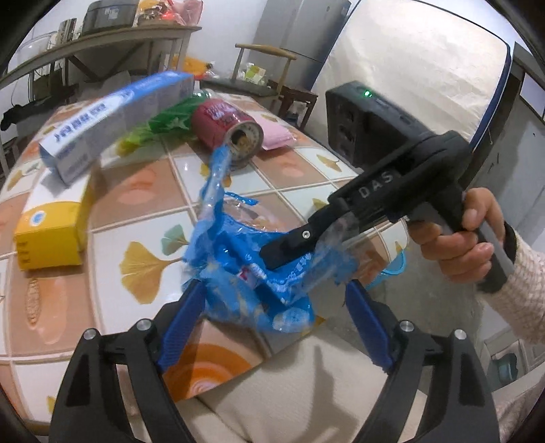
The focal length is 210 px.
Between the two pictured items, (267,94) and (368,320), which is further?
(267,94)

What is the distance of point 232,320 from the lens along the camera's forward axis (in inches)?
4.73

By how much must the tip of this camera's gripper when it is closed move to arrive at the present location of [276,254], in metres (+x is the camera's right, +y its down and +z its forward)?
(0.003, -0.019, 0.001)

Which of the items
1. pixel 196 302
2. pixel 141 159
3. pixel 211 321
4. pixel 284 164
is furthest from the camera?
pixel 284 164

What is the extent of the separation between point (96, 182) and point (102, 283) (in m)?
0.13

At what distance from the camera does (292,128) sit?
1.429 feet

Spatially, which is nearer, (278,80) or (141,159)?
(141,159)

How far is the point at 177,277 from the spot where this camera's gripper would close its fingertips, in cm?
6.8

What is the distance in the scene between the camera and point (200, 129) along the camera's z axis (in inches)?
9.49

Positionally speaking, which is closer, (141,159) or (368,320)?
(368,320)

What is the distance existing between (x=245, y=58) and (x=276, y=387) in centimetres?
254.8

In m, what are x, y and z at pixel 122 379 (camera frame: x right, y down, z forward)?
(-0.089, 0.089, 0.076)

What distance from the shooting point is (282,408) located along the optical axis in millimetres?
110

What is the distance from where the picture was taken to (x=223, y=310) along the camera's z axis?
11.8cm

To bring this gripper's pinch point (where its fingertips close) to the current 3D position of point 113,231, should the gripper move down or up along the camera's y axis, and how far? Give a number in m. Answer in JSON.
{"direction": "up", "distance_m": 0.033}

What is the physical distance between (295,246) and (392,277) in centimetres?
100.6

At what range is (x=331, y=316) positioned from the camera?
162 millimetres

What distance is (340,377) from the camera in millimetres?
127

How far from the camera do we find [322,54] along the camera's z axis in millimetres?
1479

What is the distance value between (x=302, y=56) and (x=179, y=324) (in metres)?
2.19

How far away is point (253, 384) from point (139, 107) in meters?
0.27

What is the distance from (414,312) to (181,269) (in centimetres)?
106.7

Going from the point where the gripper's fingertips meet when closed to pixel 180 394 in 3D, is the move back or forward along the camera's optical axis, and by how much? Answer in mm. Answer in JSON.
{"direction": "back", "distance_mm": 44}

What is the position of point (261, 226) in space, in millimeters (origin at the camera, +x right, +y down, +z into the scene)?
(-11, -3, 197)

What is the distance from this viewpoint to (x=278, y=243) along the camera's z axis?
133mm

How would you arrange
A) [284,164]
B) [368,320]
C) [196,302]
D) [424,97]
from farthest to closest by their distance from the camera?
1. [424,97]
2. [284,164]
3. [196,302]
4. [368,320]

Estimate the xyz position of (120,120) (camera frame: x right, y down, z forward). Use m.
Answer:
(-0.149, -0.107, 0.145)
